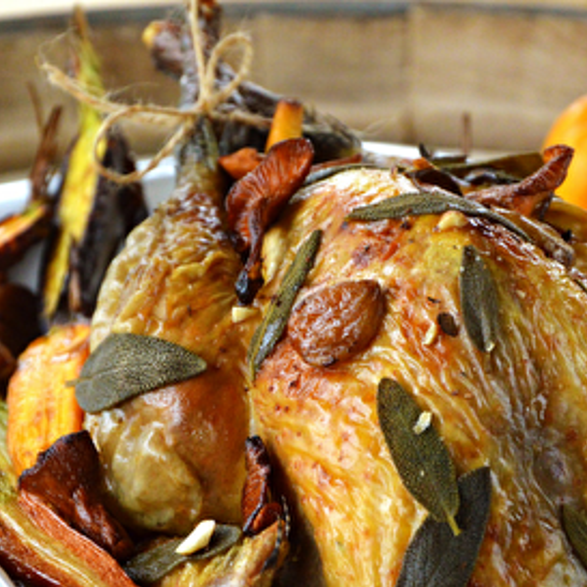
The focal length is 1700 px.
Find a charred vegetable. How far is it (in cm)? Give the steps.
Location: (89, 198)
Edges: (80, 315), (82, 11)
Span in pixels = sqrt((82 - 80)^2 + (315 - 11)^2) = 304 px
True span: about 12.4 cm
Depth = focal length * true span / span in pixels = 1700 * 12.4 / 304 = 69.3 cm
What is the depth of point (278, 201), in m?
0.544
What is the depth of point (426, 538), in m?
0.474
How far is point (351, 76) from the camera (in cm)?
95.7
